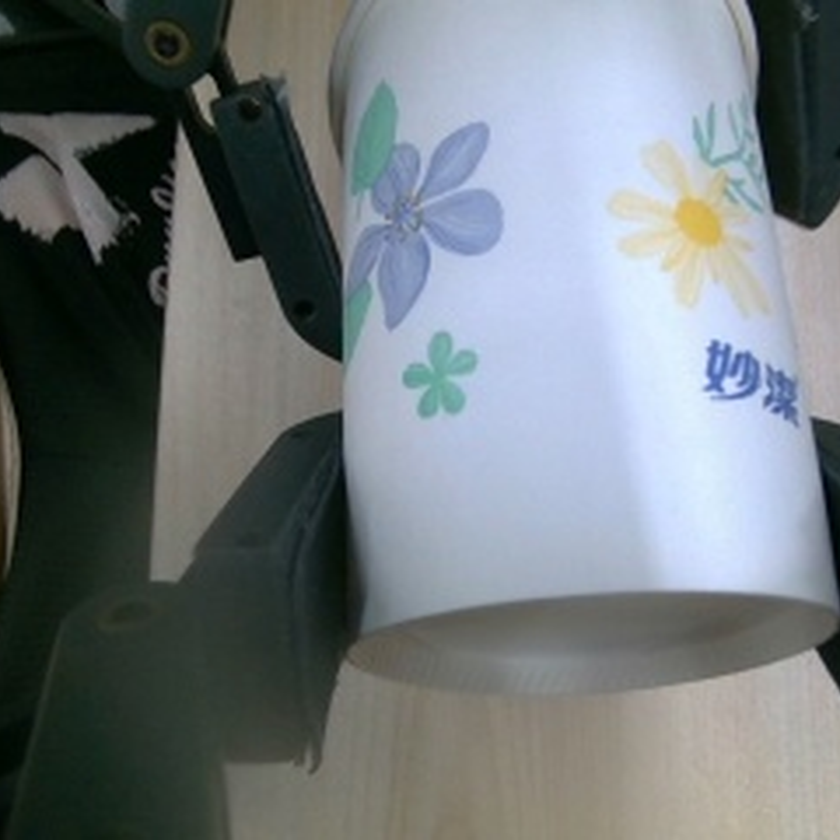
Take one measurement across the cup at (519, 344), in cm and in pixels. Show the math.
Real span ~ 4.4 cm
Edge pixels: (343, 351), (791, 334)
Span in pixels = sqrt((791 - 343)**2 + (351 - 334)**2) = 448 px
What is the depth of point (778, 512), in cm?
6.7
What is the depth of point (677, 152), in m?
0.073
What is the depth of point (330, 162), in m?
0.189
